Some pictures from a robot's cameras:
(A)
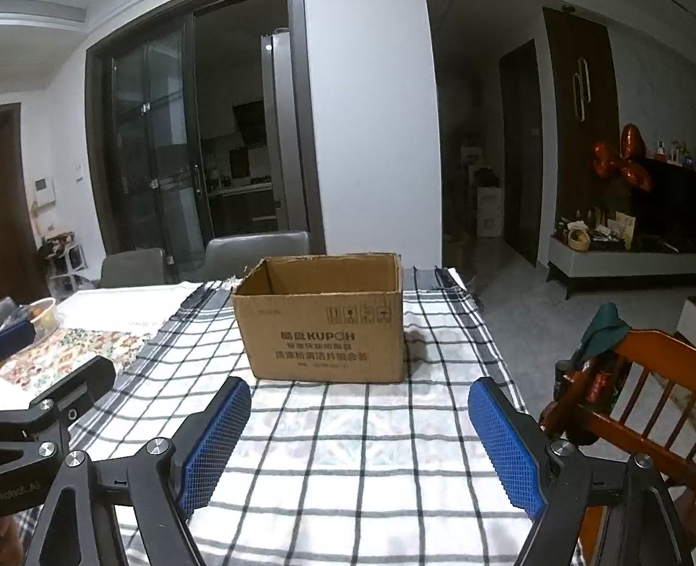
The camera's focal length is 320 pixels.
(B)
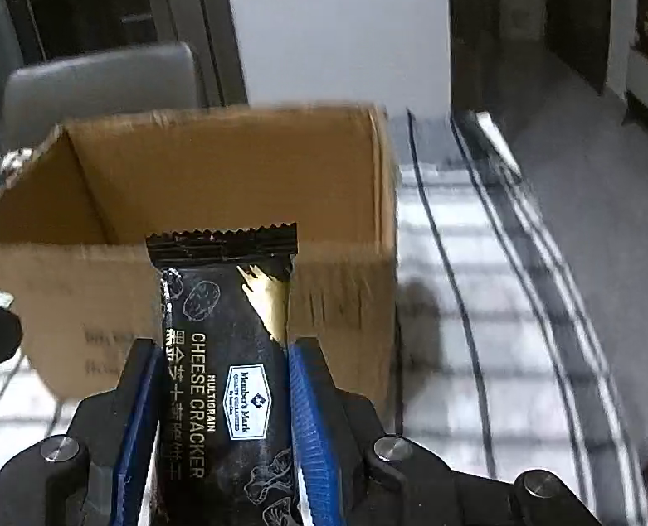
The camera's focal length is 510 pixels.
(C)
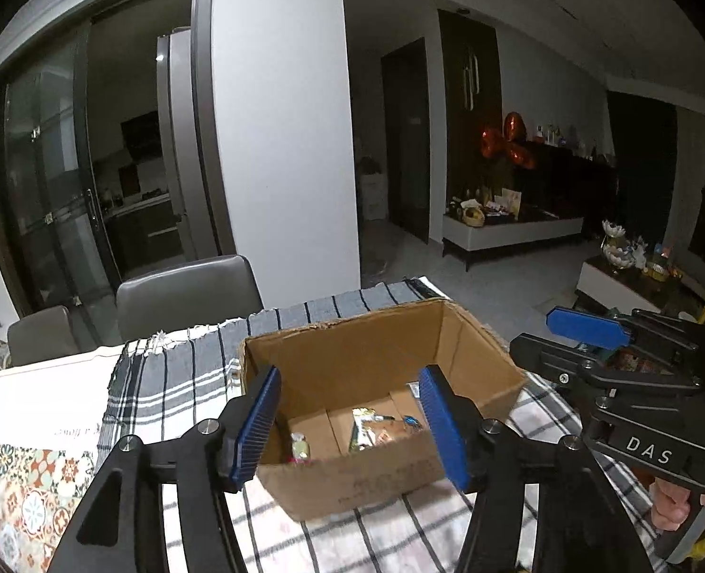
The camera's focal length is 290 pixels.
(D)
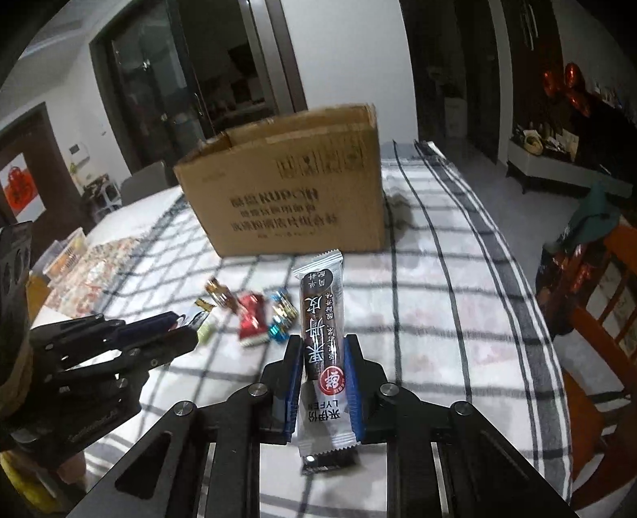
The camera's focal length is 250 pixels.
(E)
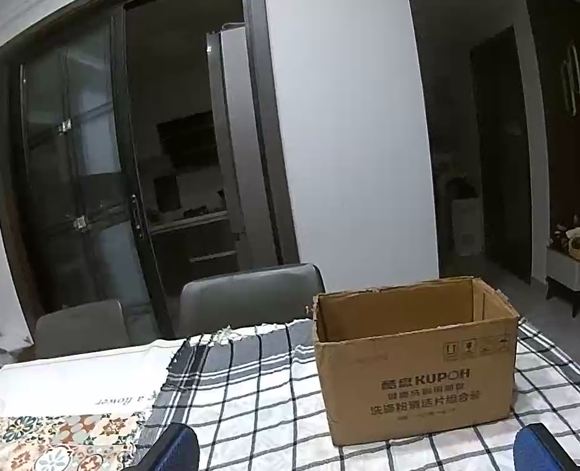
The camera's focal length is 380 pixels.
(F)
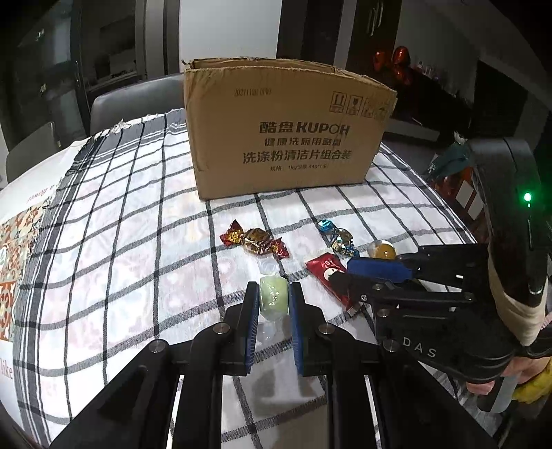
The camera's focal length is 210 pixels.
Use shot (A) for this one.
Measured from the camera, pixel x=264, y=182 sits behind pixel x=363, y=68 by 224 centimetres.
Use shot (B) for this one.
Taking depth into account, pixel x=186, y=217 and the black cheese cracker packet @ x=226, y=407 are 29 centimetres apart.
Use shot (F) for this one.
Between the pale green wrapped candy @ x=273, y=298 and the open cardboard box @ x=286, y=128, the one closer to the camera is the pale green wrapped candy.
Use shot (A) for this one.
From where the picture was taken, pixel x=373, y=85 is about 131 centimetres away.
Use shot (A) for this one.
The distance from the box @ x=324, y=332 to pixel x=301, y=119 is 131 centimetres.
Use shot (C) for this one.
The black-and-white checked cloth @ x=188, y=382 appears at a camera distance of 42 centimetres.
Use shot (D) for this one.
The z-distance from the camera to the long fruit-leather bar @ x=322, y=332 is 12 centimetres.
